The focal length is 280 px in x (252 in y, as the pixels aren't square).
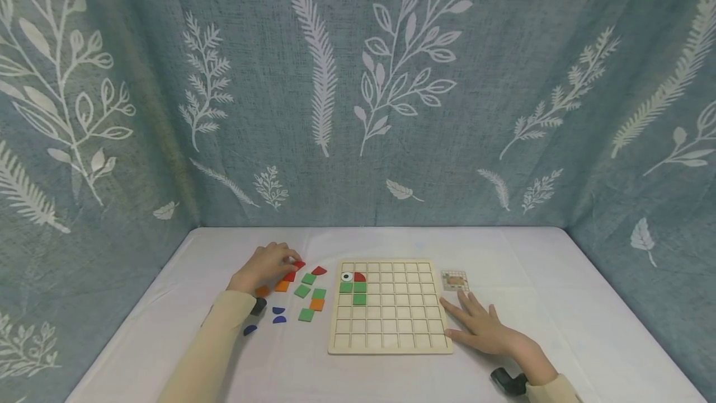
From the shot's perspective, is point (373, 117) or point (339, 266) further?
point (339, 266)

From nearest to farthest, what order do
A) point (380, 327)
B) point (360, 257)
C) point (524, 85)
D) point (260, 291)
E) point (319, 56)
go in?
point (319, 56)
point (524, 85)
point (380, 327)
point (260, 291)
point (360, 257)

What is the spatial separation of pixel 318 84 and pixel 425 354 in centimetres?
54.5

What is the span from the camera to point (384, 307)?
1.813 feet

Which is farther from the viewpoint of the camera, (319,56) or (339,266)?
(339,266)

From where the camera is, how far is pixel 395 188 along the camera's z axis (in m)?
0.646

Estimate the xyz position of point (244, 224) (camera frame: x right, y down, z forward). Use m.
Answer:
(-0.330, 0.071, 0.726)

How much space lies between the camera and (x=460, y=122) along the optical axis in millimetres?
522

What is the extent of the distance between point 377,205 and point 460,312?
31.6cm

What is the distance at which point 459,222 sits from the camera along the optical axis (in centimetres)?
73.4

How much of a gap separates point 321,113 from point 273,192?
0.247m

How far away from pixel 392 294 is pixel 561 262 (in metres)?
0.416

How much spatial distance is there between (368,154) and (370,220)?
0.222m

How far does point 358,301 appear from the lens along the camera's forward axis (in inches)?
22.03

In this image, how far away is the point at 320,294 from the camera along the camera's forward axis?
0.573 meters

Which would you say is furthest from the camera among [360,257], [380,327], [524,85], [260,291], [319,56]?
[360,257]

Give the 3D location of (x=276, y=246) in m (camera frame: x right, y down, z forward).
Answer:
(-0.204, 0.111, 0.604)

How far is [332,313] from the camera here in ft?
1.768

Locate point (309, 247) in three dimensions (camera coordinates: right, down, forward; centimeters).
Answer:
(-14.8, 12.8, 67.7)

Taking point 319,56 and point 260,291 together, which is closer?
point 319,56

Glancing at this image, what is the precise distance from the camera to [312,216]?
694 mm

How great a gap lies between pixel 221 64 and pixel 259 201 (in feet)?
1.075

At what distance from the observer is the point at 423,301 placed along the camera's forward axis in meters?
0.567
